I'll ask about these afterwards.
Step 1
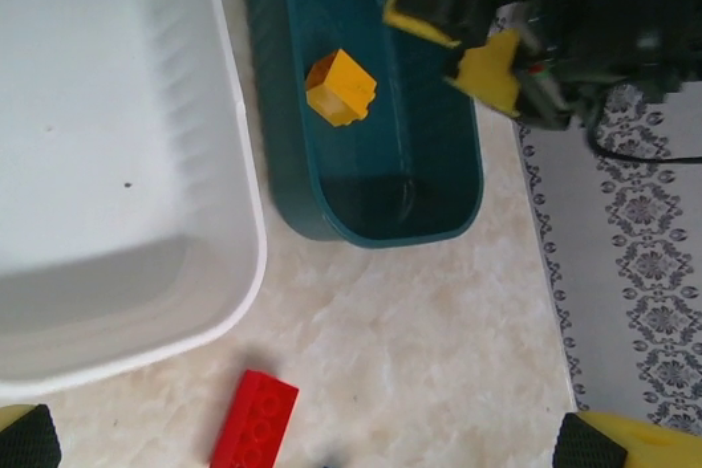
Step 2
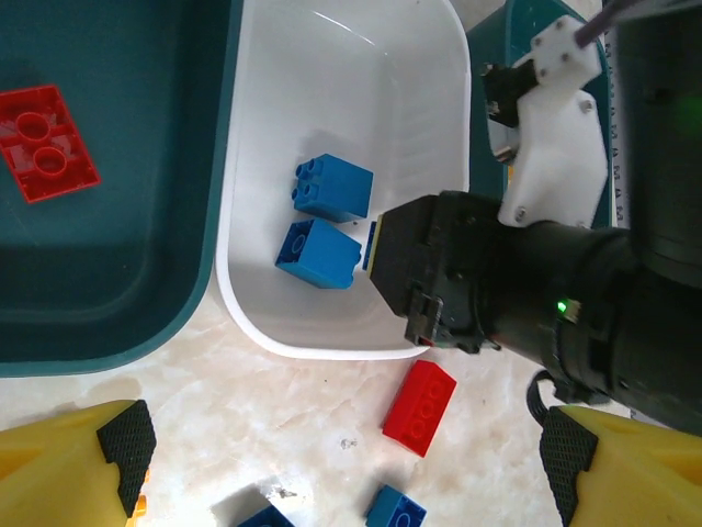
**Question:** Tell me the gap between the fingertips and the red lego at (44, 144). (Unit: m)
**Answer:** 0.193 m.

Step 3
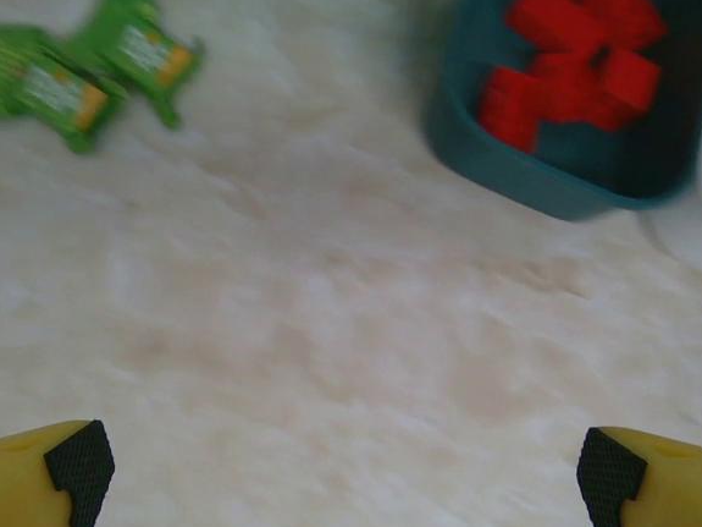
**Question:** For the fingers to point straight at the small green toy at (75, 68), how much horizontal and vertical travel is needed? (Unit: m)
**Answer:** Left: 0.159 m and up: 0.058 m.

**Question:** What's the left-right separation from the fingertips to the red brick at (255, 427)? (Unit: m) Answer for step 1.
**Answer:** Left: 0.030 m.

